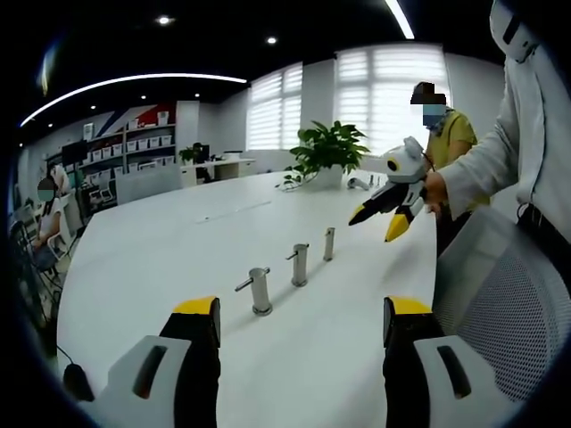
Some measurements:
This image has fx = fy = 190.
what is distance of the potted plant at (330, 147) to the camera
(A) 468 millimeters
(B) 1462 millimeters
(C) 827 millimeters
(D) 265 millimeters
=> C
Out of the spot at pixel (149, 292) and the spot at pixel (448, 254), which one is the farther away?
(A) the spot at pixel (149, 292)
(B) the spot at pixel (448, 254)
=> B
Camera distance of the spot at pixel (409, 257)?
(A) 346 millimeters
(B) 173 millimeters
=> A
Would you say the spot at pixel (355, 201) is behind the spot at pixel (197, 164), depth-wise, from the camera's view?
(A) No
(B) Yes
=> A
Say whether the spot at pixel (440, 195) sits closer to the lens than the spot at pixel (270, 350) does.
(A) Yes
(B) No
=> B
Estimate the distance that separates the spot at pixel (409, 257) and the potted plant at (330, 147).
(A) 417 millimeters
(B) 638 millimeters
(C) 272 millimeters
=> B
